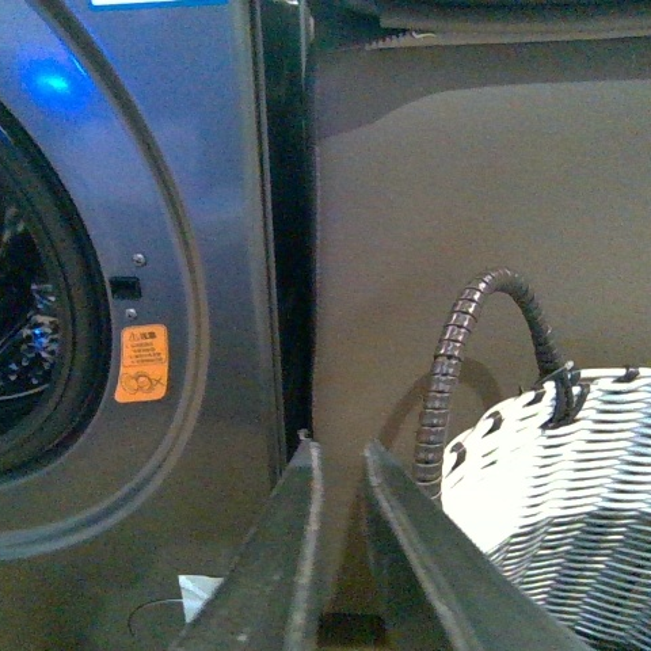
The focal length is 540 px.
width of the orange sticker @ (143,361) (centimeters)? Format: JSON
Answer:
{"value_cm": 3.2}
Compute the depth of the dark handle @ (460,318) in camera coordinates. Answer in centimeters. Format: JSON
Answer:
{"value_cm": 21.6}
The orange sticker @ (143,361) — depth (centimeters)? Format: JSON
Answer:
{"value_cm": 35.4}
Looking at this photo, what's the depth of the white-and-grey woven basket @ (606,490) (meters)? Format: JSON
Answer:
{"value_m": 0.351}
